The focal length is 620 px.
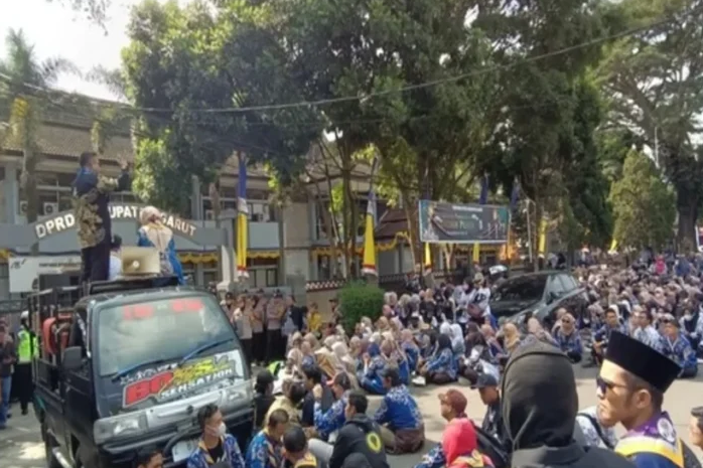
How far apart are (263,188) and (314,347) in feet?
56.9

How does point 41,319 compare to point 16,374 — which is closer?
point 41,319

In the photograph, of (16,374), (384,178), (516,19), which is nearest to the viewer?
(16,374)

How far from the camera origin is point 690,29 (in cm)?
3209

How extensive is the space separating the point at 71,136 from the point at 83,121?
215cm

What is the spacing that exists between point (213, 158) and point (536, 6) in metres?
10.1

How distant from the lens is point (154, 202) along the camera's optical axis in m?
17.2

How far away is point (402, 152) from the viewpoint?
20137 mm

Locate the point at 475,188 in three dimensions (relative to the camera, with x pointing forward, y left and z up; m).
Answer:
(27.32, -5.42, 1.96)

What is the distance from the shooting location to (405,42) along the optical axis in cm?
1466

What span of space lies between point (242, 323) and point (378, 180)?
37.0ft

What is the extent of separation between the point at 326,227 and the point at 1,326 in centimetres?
1718

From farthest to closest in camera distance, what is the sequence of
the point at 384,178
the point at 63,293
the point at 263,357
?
the point at 384,178, the point at 263,357, the point at 63,293

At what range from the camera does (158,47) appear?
15813 mm

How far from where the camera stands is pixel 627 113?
119ft

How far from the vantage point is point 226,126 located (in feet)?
49.6

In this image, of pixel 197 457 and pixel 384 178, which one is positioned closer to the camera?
pixel 197 457

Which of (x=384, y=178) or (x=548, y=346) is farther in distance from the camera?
(x=384, y=178)

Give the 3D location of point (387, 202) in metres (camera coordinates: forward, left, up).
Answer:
(30.08, -1.71, 1.48)

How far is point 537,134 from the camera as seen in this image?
63.2 ft

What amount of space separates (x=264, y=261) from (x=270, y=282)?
1174 millimetres

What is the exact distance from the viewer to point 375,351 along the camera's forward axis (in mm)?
10842

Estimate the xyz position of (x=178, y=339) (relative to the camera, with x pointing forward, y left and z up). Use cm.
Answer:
(605, 169, -103)
